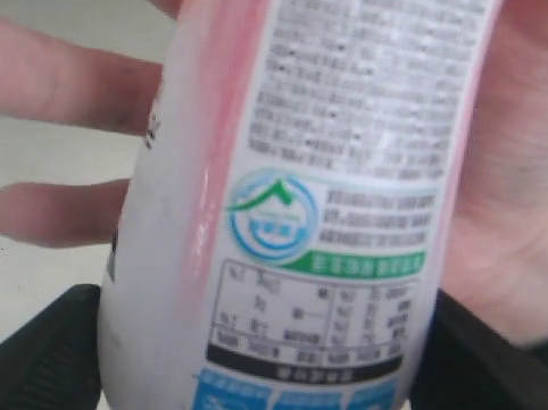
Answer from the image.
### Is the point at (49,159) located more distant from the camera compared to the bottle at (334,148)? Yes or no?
yes

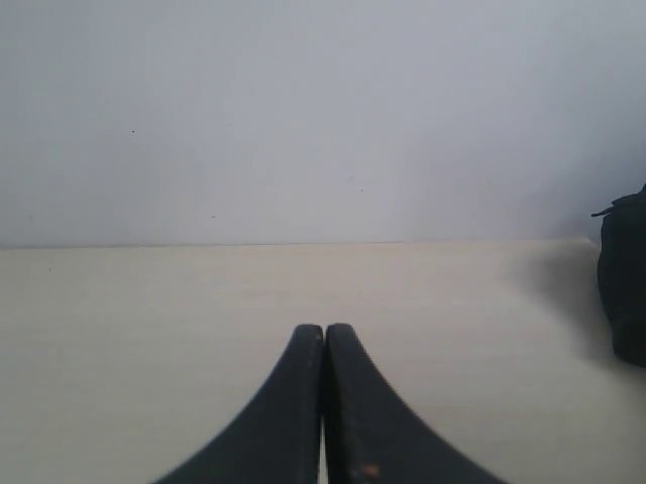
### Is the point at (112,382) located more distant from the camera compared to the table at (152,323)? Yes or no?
no

